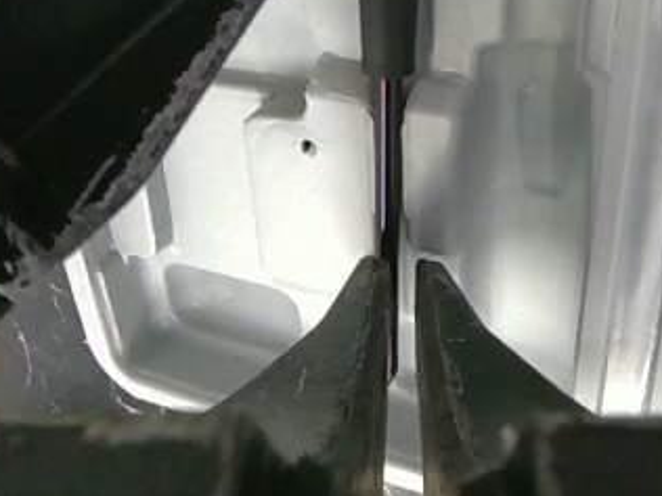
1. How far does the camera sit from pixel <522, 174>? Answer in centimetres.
About 14.0 centimetres.
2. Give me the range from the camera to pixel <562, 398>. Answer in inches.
About 3.3 inches.
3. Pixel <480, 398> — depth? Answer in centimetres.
About 8.6 centimetres.
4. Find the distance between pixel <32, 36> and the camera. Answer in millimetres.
About 79 millimetres.
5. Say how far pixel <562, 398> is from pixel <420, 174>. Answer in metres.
About 0.063 metres.
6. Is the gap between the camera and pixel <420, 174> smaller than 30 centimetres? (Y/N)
Y.
